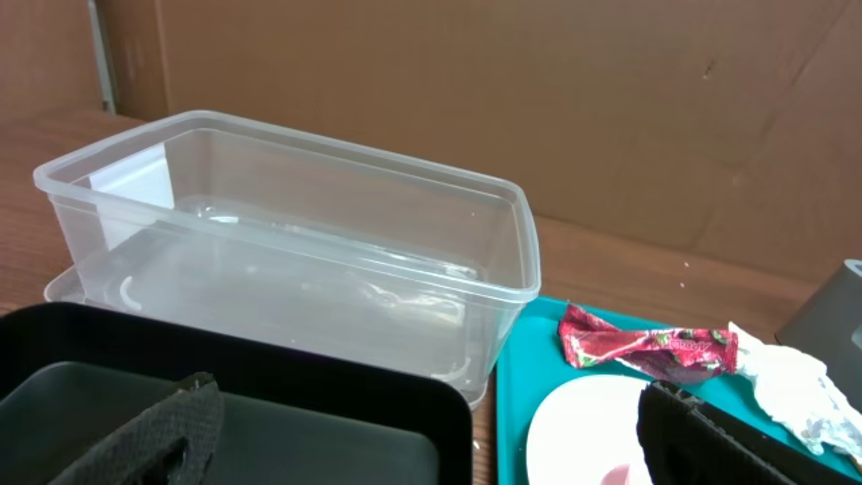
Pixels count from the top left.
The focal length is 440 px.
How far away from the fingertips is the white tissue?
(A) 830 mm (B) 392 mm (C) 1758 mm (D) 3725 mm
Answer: (B)
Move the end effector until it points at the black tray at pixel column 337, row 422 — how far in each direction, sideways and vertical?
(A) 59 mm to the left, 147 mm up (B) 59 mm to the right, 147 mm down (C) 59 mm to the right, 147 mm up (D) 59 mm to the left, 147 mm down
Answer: (D)
